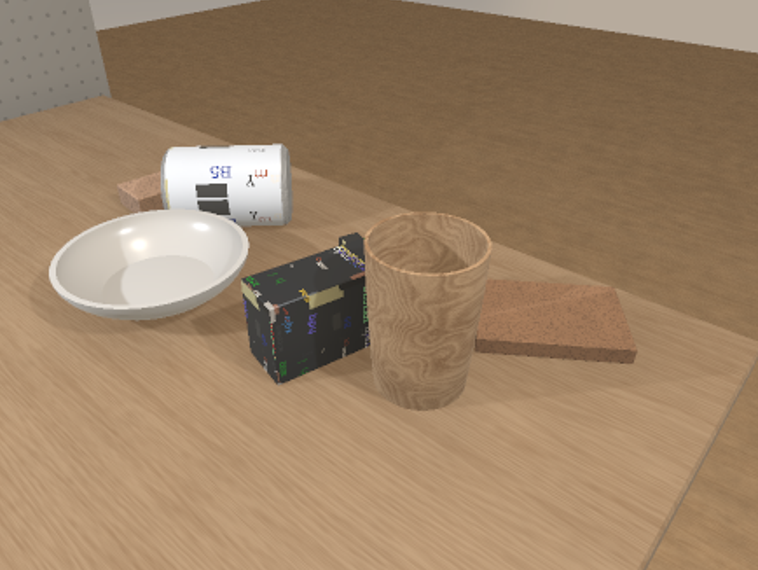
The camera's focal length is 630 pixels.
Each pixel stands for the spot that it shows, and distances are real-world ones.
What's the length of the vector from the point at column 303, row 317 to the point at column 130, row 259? about 209 millimetres
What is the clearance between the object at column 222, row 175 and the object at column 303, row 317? about 130 millimetres
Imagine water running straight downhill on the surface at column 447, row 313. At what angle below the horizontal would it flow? about 88°
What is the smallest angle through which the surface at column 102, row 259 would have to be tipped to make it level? about 39°
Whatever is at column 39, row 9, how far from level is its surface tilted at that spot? about 90°
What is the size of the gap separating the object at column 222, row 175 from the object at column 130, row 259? about 7 millimetres
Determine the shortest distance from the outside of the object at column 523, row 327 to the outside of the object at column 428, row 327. about 16 millimetres
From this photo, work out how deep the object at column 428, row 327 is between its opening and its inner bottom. about 99 millimetres
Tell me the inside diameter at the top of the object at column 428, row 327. about 69 millimetres
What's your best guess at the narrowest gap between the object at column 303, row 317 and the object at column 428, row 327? about 10 millimetres
